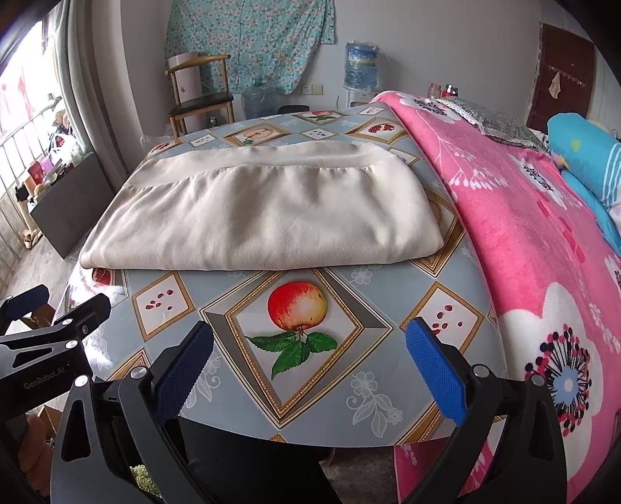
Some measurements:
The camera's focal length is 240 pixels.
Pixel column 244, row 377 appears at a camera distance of 17.7 centimeters.
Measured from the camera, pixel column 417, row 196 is 26.2 centimeters away.
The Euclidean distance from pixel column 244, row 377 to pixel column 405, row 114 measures 69.5 centimeters.
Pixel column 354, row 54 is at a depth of 123.0 centimeters.
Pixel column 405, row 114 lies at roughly 54.0 centimeters from the camera.
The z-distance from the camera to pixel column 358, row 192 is 29.4 centimeters.
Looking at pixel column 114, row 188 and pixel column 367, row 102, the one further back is pixel column 367, row 102.
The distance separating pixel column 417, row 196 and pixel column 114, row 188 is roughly 172.1 centimeters.
